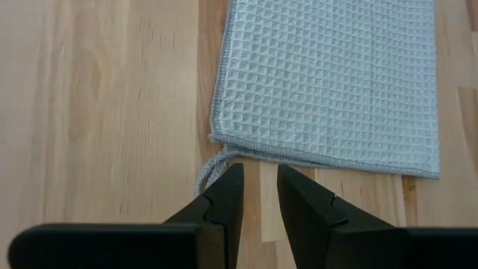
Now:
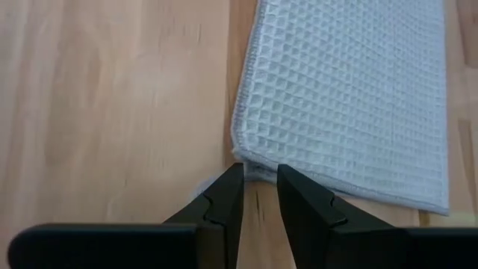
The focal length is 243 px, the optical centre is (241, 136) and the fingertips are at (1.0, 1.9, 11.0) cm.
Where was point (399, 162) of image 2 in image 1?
[380, 133]
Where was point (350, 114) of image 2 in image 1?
[323, 95]
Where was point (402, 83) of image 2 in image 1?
[383, 59]
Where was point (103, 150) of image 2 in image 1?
[105, 134]
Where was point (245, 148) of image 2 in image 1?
[221, 132]
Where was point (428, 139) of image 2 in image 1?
[415, 109]
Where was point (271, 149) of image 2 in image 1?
[246, 132]
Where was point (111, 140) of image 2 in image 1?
[111, 126]
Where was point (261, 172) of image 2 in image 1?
[239, 150]
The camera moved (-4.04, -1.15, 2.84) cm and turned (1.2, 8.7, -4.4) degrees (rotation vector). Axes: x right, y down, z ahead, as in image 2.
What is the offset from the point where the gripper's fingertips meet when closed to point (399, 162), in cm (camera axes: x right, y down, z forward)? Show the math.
Match in image 1: (380, 133)
Lens distortion: small
Corrected for the turn = (380, 133) rotated by (-1.2, -8.7, 4.4) degrees = (334, 147)
Parallax in x = 334 - 399 = -65 px
Pixels from centre = 334 - 241 = 93 px
Depth = (focal length · move right - pixels from centre · move ahead) / parallax = (243 · (-4.04) - 93 · 2.84) / (-65) = (-981.72 - 264.12) / (-65) = -1245.84 / (-65) = 19.2 cm
Right of the camera ≈ 12.7 cm
Down from the camera ≈ 2.1 cm
Offset = (right, down, depth) - fingertips = (12.7, 2.1, 19.2) - (1.0, 1.9, 11.0) = (11.7, 0.2, 8.2) cm
If I closed now, would that point be between the fingertips? no
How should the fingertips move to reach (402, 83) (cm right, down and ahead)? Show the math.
Match in image 1: (383, 59)
Lens distortion: small
Corrected for the turn = (383, 59) rotated by (-1.2, -8.7, 4.4) degrees = (341, 79)
Parallax in x = 341 - 402 = -61 px
Pixels from centre = 341 - 241 = 100 px
Depth = (focal length · move right - pixels from centre · move ahead) / parallax = (243 · (-4.04) - 100 · 2.84) / (-61) = (-981.72 - 284) / (-61) = -1265.72 / (-61) = 20.7 cm
Right of the camera ≈ 14.0 cm
Down from the camera ≈ -4.6 cm
Offset = (right, down, depth) - fingertips = (14.0, -4.6, 20.7) - (1.0, 1.9, 11.0) = (13.0, -6.5, 9.7) cm
If I closed now, would that point be between the fingertips? no
